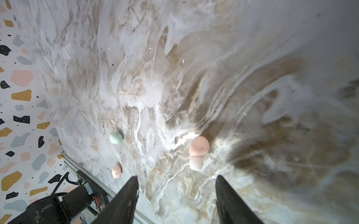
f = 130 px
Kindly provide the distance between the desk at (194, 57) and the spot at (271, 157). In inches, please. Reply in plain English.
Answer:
Approximately 3.5 inches.
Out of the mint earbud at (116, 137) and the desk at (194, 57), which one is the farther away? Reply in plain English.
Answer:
Looks like the mint earbud.
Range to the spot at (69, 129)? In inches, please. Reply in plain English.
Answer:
Approximately 15.0 inches.
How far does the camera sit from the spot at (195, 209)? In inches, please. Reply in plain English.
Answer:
About 5.7 inches.
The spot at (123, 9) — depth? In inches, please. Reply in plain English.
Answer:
Maybe 5.2 inches.
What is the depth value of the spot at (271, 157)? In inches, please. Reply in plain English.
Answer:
It's roughly 3.4 inches from the lens.
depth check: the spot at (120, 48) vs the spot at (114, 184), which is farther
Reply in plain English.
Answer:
The more distant is the spot at (114, 184).
